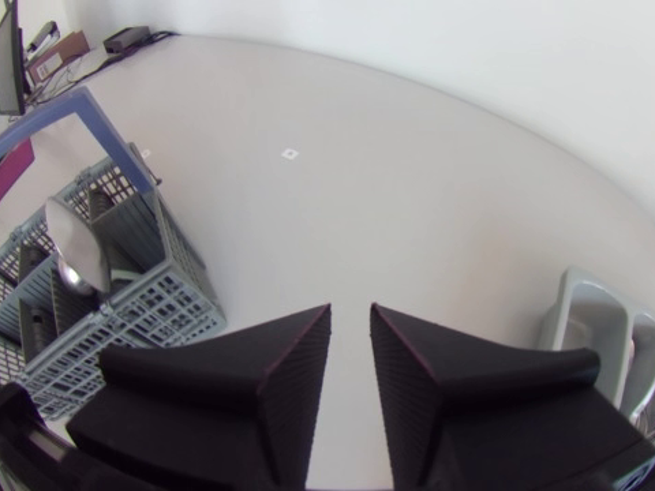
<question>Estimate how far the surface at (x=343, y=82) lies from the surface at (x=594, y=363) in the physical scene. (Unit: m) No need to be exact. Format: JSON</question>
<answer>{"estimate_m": 0.52}</answer>
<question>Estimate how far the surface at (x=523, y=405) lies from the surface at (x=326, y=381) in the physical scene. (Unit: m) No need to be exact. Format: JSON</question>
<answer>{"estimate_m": 0.22}</answer>
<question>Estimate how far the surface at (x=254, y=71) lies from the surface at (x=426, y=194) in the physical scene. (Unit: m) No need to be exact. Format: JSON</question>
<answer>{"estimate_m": 0.41}</answer>
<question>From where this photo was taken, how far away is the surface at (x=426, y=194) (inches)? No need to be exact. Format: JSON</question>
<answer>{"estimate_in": 13}</answer>
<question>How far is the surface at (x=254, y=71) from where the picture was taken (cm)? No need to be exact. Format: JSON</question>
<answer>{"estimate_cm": 51}</answer>
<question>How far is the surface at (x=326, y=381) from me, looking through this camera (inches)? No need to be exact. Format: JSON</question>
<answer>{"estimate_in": 9}</answer>
